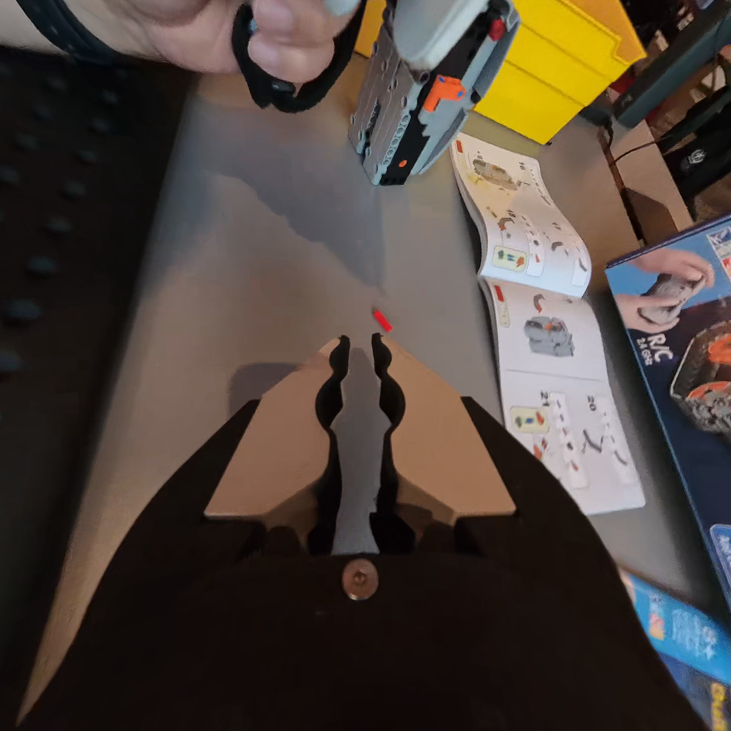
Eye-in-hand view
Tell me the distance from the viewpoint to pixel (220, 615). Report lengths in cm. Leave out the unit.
4.6
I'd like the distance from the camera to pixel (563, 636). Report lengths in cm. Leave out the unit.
4.4
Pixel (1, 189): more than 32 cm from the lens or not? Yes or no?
No
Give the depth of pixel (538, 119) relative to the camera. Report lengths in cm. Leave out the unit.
35.3
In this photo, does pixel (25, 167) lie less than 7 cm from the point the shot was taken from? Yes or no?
No
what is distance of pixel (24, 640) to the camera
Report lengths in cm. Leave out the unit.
10.4
